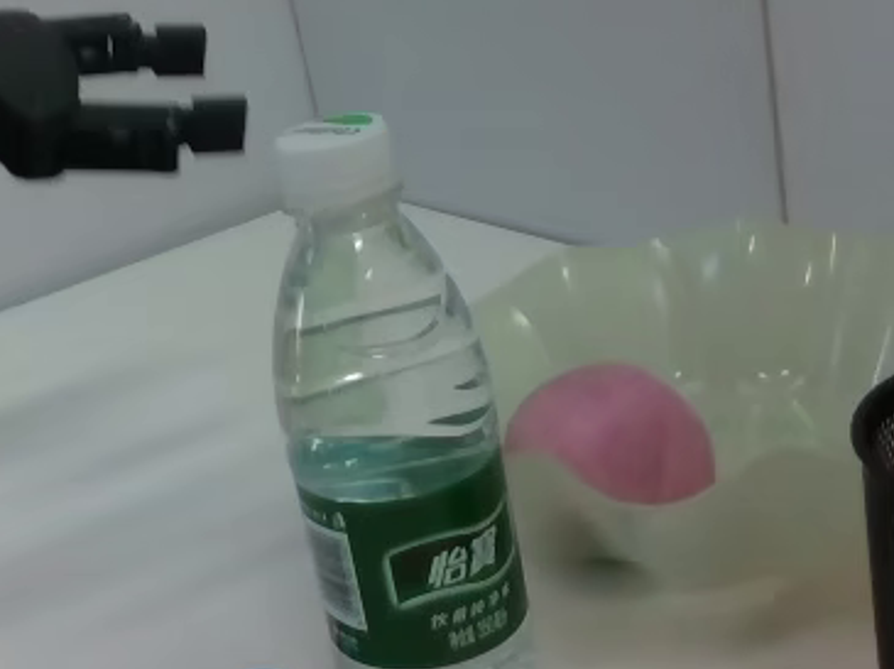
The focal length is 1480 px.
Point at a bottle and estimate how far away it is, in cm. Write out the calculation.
Location: (402, 483)
Edge pixels: (288, 454), (494, 413)
Span in pixels = sqrt((494 - 288)^2 + (454 - 413)^2) = 210 px
Actual span ≈ 5.7 cm
Depth = focal length * actual span / span in pixels = 1480 * 5.7 / 210 = 40.2 cm
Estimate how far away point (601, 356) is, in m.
0.584
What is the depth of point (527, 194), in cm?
80.4
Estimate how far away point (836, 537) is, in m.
0.436
